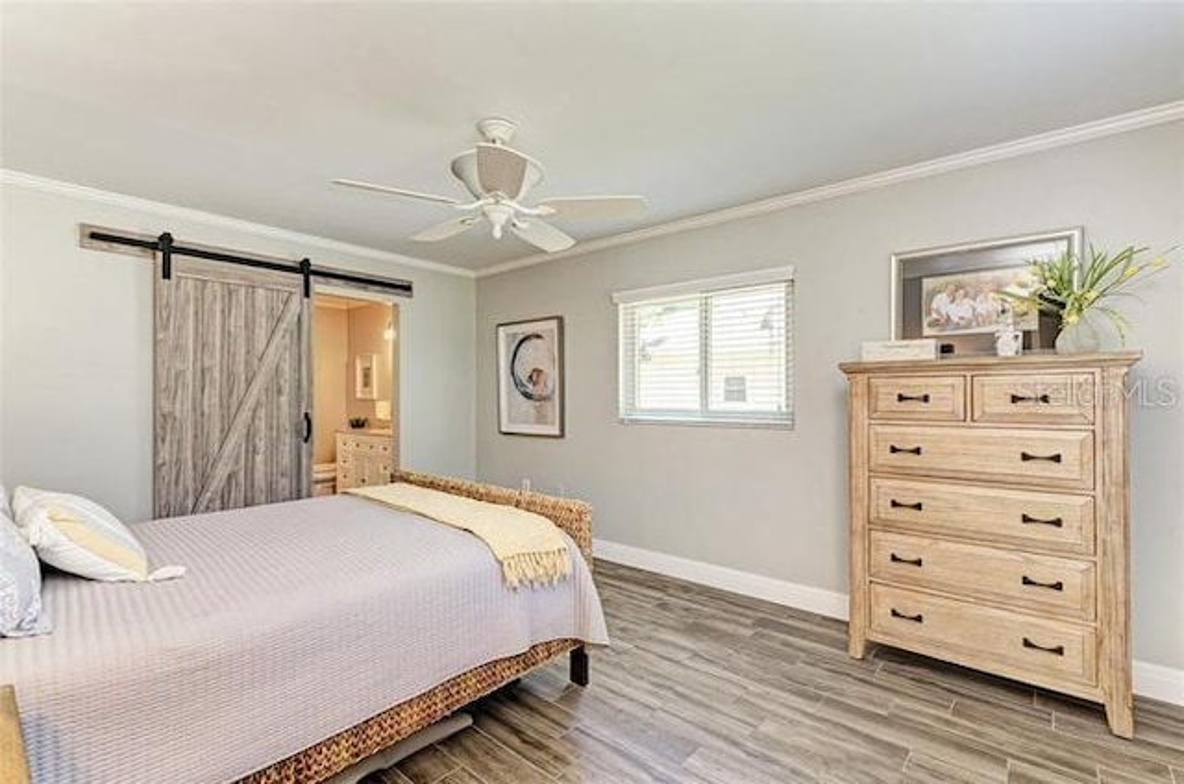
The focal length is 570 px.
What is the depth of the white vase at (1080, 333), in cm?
234.2
